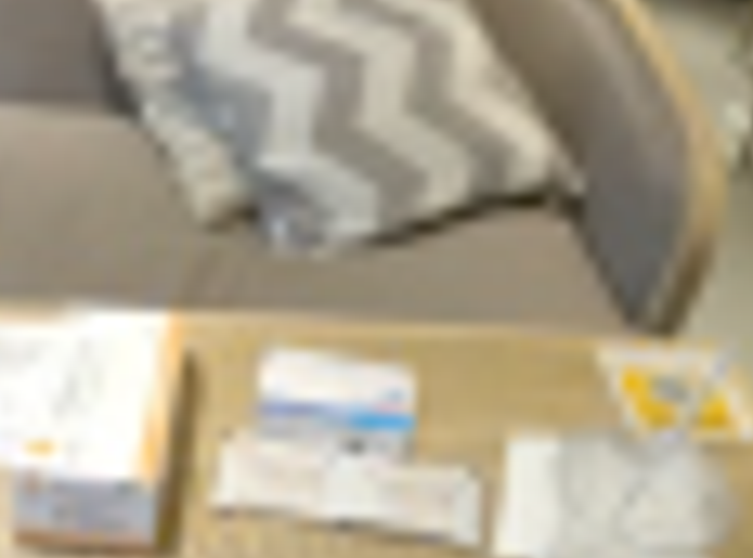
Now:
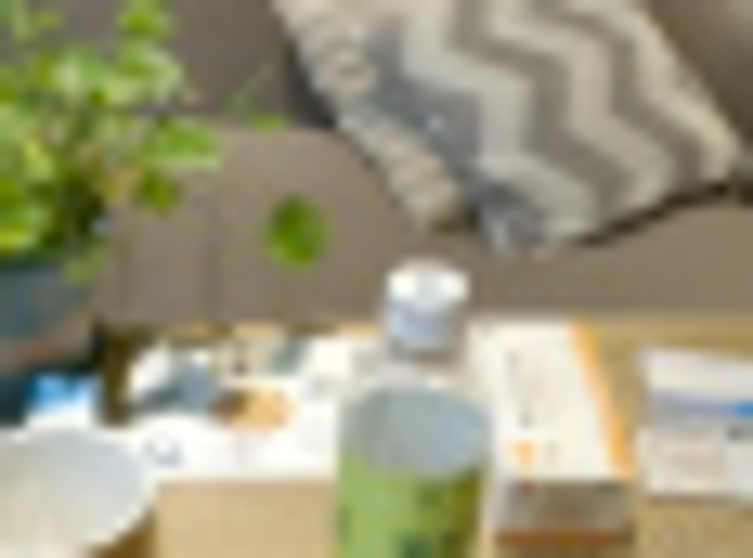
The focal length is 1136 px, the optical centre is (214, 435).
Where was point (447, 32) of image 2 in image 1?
[249, 20]
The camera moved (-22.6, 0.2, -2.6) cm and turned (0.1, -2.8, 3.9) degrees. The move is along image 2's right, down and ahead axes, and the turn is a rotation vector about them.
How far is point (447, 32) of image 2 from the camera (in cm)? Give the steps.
Same point in image 1: (249, 20)
Lens distortion: too large to triangulate
Depth ≈ 137.8 cm
